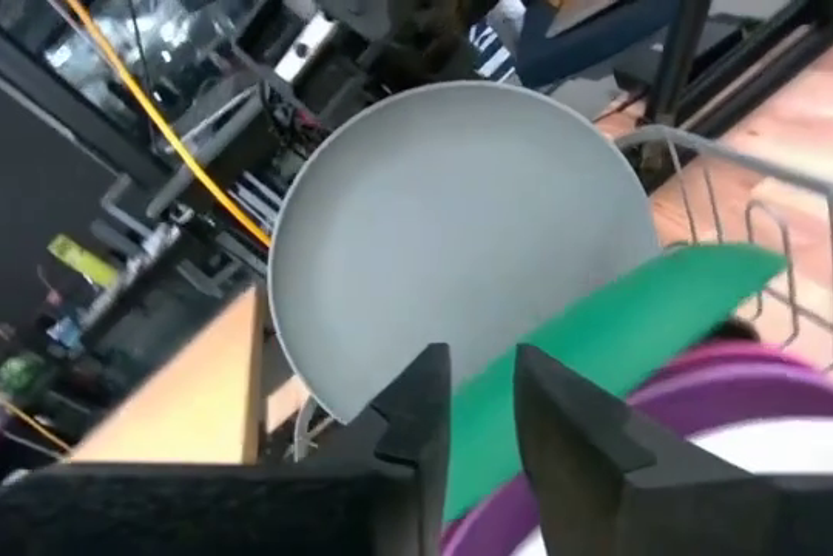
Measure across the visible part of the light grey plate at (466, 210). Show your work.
Actual size ≈ 25.0 cm
Edge pixels: (277, 337), (593, 126)
Size in pixels = √((593 - 277)² + (337 - 126)²) = 380 px
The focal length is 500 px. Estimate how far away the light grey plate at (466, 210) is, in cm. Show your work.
Distance from the camera = focal length · actual size / size in pixels = 500 · 25.0 / 380 = 32.9 cm
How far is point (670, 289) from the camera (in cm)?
16.3
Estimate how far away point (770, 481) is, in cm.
3.5
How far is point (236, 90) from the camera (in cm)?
72.7
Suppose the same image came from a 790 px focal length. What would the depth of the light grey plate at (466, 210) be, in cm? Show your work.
Distance from the camera = focal length · actual size / size in pixels = 790 · 25.0 / 380 = 52.0 cm
